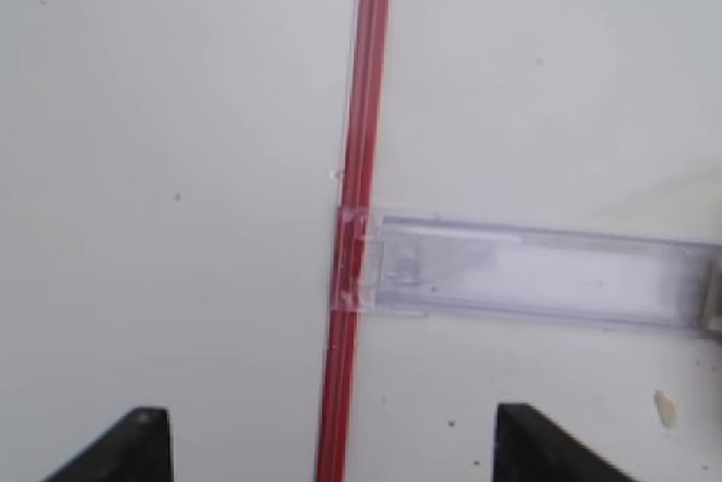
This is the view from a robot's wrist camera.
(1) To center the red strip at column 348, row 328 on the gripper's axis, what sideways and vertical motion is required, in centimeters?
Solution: right 0.8, down 3.9
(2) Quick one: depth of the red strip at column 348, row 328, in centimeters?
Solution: 26.6
